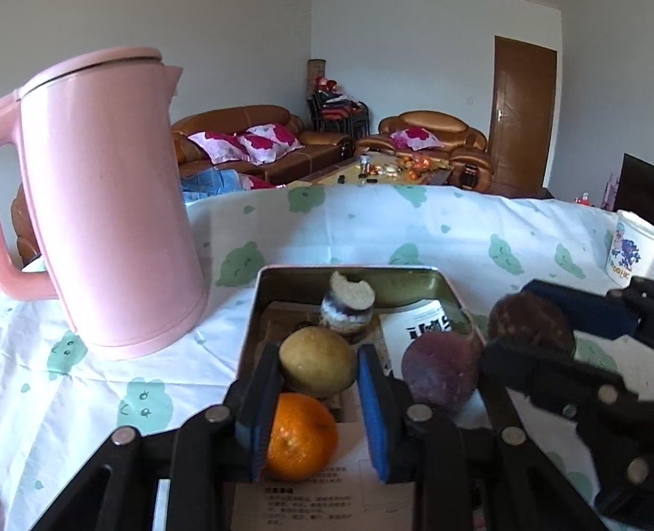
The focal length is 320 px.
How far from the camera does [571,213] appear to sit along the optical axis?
1.304ft

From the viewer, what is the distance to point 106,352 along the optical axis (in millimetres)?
206

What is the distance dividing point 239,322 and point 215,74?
320.7 cm

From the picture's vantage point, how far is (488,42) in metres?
2.949

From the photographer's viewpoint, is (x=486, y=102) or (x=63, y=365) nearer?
(x=63, y=365)

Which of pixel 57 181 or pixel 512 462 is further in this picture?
pixel 57 181

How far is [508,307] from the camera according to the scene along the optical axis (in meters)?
0.105

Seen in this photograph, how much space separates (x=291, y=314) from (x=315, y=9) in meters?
5.056

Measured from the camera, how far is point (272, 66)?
3267mm

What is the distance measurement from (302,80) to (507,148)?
295.5 cm

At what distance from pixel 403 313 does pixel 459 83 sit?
430.2 centimetres

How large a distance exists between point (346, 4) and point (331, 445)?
501.4cm

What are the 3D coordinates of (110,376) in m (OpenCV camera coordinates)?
(-0.169, 0.085, 0.191)

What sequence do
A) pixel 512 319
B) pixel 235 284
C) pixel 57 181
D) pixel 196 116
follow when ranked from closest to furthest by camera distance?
pixel 512 319
pixel 57 181
pixel 235 284
pixel 196 116

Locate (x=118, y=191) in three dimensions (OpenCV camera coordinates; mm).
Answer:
(-138, -51, 173)

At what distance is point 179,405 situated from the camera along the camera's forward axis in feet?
0.586

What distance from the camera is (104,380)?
18.7 centimetres

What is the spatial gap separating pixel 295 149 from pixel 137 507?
3.131 m

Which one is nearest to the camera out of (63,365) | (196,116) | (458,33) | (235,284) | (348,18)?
(63,365)

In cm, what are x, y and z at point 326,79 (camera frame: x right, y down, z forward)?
(0.4, -261.1, 386.1)

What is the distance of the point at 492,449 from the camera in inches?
2.47

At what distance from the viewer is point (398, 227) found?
36.4 cm

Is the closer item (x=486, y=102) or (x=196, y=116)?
(x=196, y=116)
